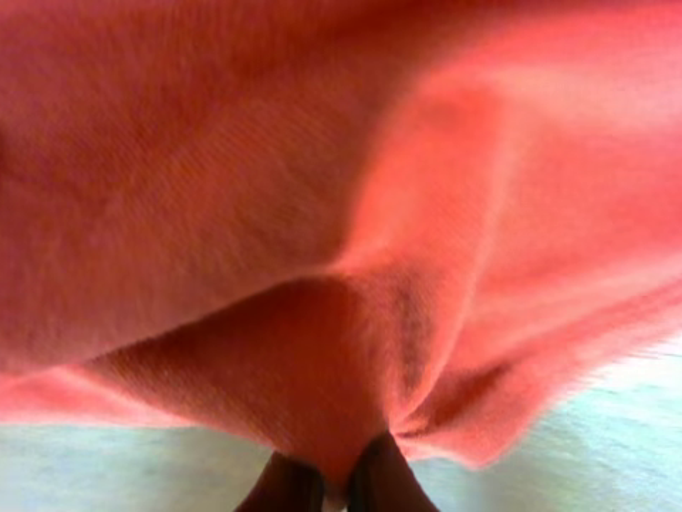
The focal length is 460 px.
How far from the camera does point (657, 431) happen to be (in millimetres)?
115

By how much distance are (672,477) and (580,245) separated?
0.084 meters

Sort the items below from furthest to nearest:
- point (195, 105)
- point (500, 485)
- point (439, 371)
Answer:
1. point (500, 485)
2. point (439, 371)
3. point (195, 105)

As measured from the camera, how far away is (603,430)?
118 millimetres

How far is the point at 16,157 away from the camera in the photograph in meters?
0.082

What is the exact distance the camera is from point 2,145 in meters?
0.081

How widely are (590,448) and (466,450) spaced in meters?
0.033

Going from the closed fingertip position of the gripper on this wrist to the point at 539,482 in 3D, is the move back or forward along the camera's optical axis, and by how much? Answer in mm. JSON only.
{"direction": "forward", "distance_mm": 40}

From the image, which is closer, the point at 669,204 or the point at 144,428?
the point at 669,204

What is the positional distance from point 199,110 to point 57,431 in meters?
0.127

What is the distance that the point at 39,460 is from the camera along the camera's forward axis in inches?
6.28

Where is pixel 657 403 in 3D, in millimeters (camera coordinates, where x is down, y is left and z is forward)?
(35, -75, 110)

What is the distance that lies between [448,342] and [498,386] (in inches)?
0.83

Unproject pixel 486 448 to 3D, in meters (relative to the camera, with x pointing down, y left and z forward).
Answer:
(0.051, -0.039, 0.123)

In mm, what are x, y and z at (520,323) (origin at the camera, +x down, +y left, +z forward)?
(15, -39, 100)

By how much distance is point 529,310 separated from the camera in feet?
0.323

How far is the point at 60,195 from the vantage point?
84 millimetres

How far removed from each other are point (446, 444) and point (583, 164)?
0.076 meters

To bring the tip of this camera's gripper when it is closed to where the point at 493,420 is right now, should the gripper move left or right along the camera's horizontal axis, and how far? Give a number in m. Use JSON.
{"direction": "right", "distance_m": 0.040}

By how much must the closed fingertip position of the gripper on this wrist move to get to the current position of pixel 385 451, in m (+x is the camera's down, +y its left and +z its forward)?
(-0.005, -0.008, -0.025)

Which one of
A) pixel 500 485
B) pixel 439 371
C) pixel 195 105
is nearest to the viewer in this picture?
pixel 195 105

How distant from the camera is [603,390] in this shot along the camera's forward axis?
0.110m

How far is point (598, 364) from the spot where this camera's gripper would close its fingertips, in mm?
62

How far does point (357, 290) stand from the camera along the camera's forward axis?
94mm

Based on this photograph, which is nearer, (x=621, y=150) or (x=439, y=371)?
(x=621, y=150)

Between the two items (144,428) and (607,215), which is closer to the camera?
(607,215)
